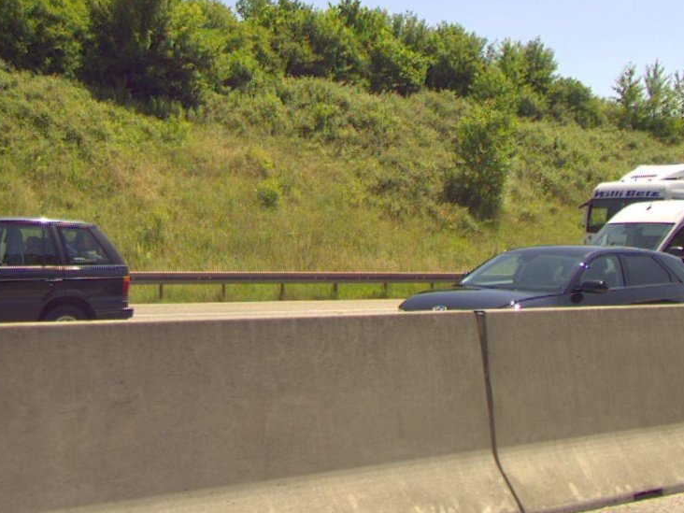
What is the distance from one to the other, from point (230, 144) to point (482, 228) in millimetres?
11104

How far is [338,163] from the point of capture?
40006 millimetres

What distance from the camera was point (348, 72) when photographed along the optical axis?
4934 cm

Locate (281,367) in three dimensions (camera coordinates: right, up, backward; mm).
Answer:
(-309, -537, -4658)

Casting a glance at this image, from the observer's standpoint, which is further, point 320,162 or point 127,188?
point 320,162

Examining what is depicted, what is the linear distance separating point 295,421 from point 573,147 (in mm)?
50512

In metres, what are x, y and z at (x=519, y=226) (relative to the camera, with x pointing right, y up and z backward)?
(7.37, 1.26, -42.04)

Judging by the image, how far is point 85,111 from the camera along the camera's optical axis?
33.1m

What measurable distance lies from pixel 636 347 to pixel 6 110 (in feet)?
92.7

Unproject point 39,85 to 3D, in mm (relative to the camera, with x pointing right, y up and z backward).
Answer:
(-11319, 6197, -33159)

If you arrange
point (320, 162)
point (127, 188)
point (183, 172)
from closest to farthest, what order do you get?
point (127, 188) < point (183, 172) < point (320, 162)

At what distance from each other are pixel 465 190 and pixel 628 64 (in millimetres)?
26861

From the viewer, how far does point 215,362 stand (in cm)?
437

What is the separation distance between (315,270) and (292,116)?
640 inches

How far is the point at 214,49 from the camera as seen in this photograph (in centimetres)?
4375

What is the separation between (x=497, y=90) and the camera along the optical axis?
1919 inches

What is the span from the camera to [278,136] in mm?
39976

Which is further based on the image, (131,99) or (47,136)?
(131,99)

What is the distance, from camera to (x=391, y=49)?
51.5 m

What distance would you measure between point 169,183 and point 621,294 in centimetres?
2650

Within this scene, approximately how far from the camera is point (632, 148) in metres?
58.2

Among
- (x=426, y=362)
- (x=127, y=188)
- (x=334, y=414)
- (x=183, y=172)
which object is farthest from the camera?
(x=183, y=172)

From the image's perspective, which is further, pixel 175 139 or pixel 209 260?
pixel 175 139
